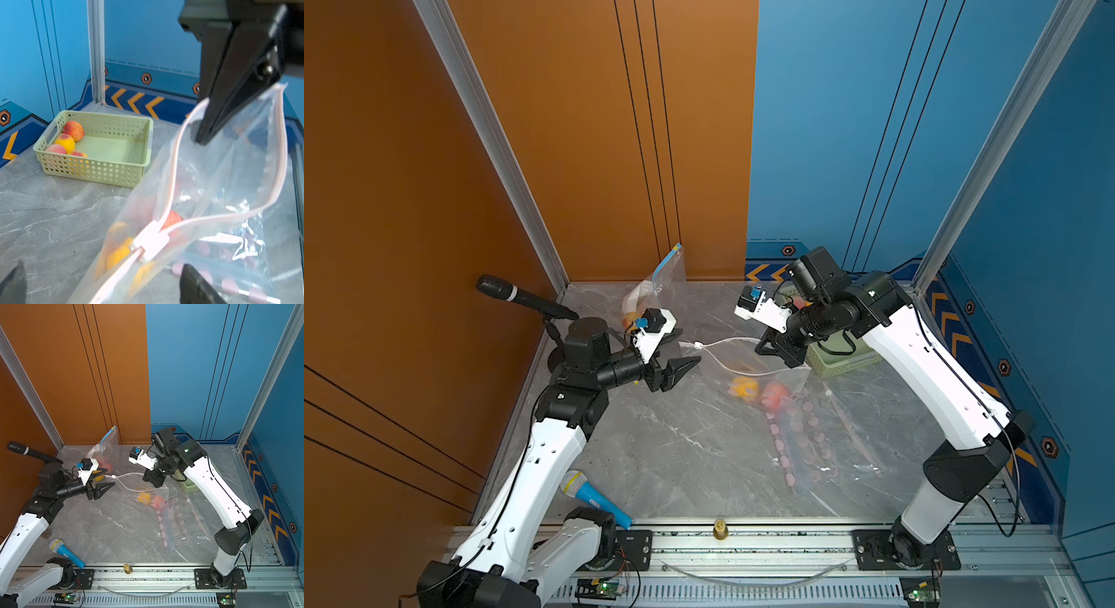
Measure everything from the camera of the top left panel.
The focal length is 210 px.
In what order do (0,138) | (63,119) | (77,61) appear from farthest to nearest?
(77,61), (63,119), (0,138)

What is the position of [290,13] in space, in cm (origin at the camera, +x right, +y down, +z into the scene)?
(8.1, -7.8, 15.2)

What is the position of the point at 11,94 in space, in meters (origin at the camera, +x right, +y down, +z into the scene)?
(-0.398, -0.156, 0.530)

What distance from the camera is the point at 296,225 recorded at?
0.532 metres

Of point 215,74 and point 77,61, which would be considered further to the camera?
point 77,61

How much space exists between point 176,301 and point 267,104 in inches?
12.94

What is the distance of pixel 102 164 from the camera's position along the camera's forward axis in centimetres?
49.0

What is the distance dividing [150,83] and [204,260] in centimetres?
61.6

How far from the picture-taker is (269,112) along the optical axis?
0.182m

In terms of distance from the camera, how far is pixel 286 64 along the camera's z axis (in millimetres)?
182

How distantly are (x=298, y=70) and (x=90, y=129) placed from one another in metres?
0.577

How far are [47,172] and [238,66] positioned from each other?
511mm

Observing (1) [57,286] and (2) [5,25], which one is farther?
(2) [5,25]

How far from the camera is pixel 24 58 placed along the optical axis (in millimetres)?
545

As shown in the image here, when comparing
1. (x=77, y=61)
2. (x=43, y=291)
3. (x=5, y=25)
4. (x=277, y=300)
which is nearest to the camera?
(x=43, y=291)

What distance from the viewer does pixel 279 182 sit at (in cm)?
15.8

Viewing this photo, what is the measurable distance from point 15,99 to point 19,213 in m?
0.318

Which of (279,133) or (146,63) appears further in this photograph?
(146,63)

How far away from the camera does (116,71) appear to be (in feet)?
2.853

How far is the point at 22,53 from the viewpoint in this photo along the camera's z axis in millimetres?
533

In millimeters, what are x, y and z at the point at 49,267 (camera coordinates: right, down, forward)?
(-192, 204, 361)

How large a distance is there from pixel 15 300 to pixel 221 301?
0.076 meters

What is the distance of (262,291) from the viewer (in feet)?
1.341
